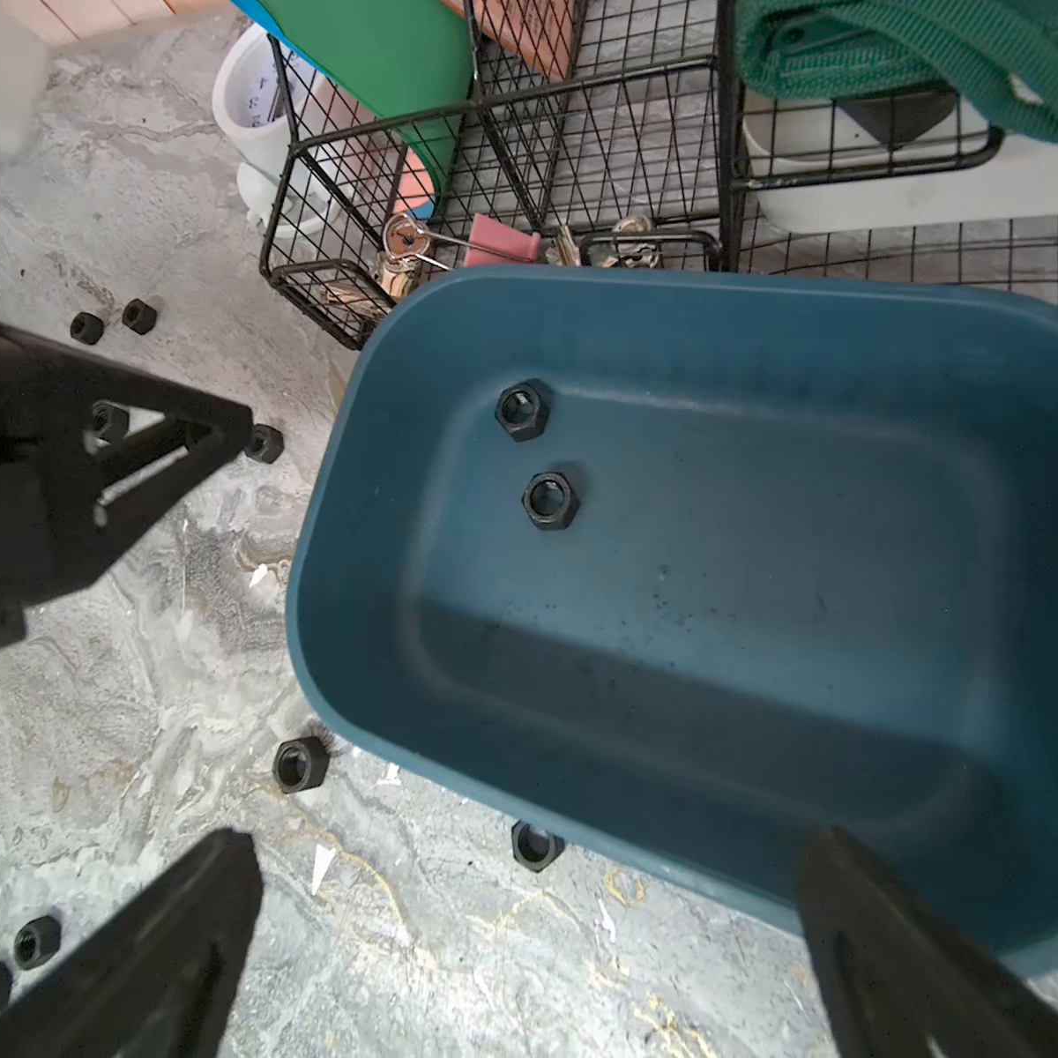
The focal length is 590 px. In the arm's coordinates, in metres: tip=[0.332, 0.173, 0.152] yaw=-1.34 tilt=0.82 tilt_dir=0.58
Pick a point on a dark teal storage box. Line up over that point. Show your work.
Dark teal storage box: at (850, 614)
Going straight down, the gripper lands at: (660, 780)
Error right in the picture ≈ 0.070 m
Error up in the picture ≈ 0.054 m
Picture right, in the arm's axes = (cos(yaw), sin(yaw)) = (cos(-1.34), sin(-1.34)) = (0.229, -0.973)
Picture up, in the arm's axes = (-sin(yaw), cos(yaw)) = (0.973, 0.229)
Move = error right × picture right + error up × picture up = 0.070 × (0.229, -0.973) + 0.054 × (0.973, 0.229) = (0.069, -0.056) m
Target = tip + move = (0.332, 0.173) + (0.069, -0.056) = (0.401, 0.117) m
Distance to move = √(0.069² + (-0.056)²) = 0.089 m
Lined up to begin with (within 0.02 m)? 0.089 ≥ 0.02, so no
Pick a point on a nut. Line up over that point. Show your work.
Nut: at (521, 409)
Going straight down, the gripper lands at: (660, 780)
Error right in the picture ≈ -0.055 m
Error up in the picture ≈ 0.145 m
Picture right, in the arm's axes = (cos(yaw), sin(yaw)) = (cos(-1.34), sin(-1.34)) = (0.229, -0.973)
Picture up, in the arm's axes = (-sin(yaw), cos(yaw)) = (0.973, 0.229)
Move = error right × picture right + error up × picture up = -0.055 × (0.229, -0.973) + 0.145 × (0.973, 0.229) = (0.128, 0.087) m
Target = tip + move = (0.332, 0.173) + (0.128, 0.087) = (0.460, 0.260) m
Distance to move = √(0.128² + 0.087²) = 0.155 m
Lined up to begin with (within 0.02 m)? 0.155 ≥ 0.02, so no
